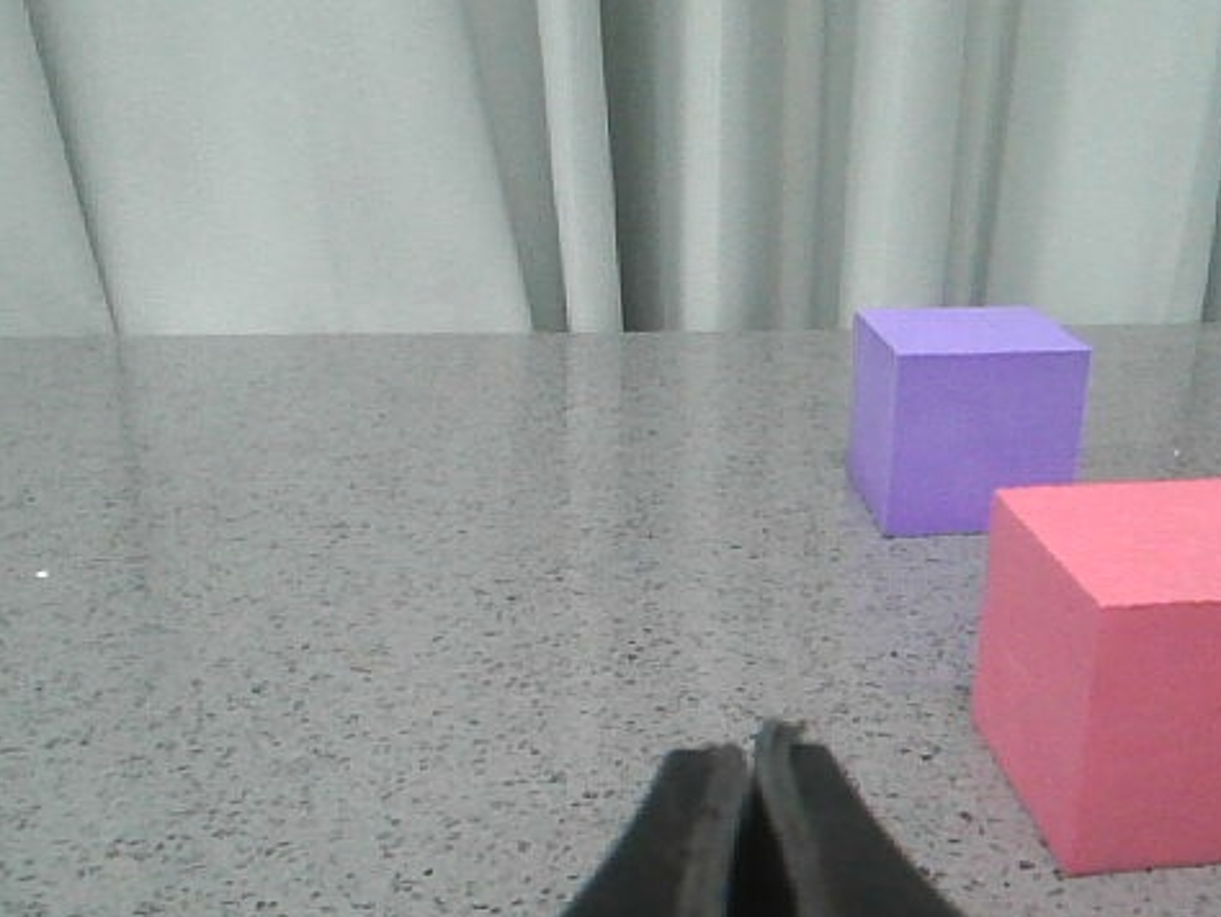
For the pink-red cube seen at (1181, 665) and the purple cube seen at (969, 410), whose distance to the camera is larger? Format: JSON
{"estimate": "purple cube"}

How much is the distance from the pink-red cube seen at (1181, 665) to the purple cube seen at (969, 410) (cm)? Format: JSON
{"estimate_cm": 16.7}

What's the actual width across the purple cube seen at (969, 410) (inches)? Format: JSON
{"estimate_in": 3.1}

